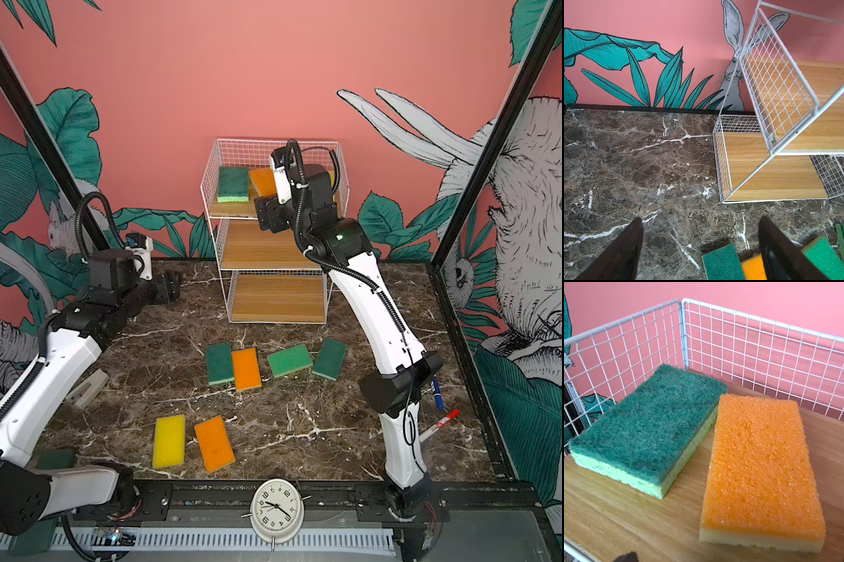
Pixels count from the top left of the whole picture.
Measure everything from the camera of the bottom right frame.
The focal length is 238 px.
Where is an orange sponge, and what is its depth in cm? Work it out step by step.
Position in the image: (760, 466)
Endpoints: (709, 467), (814, 478)
Size in the image = sqrt((814 - 709)^2 + (478 - 467)^2) = 106 px
Actual size: about 6.5 cm
Depth = focal length * actual size / size in the image = 238 * 6.5 / 106 = 14.6 cm
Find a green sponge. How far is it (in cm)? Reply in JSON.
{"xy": [647, 429], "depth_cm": 16.9}
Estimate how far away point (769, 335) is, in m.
0.350
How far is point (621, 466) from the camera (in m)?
0.149
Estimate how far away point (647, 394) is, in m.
0.194
